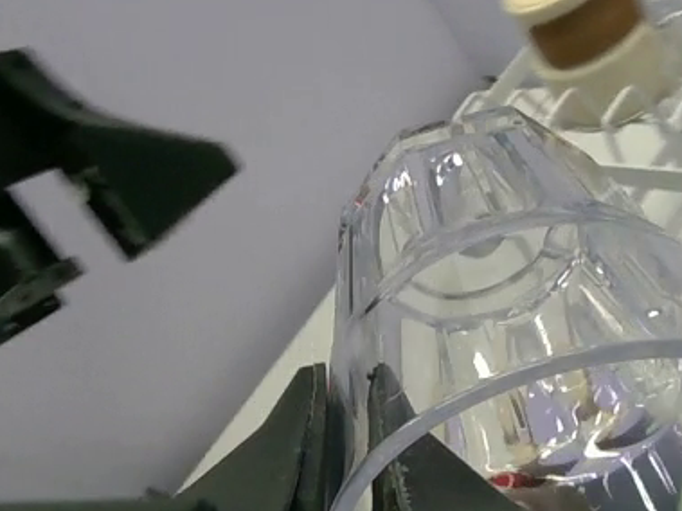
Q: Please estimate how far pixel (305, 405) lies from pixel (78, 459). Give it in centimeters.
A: 81.7 centimeters
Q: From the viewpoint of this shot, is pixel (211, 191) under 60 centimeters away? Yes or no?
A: yes
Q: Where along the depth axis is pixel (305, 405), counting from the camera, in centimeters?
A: 11.1 centimeters
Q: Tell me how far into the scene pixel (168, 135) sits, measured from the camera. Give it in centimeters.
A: 26.6 centimeters
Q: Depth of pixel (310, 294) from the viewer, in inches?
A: 38.0 inches
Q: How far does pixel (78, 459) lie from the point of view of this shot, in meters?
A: 0.836 meters
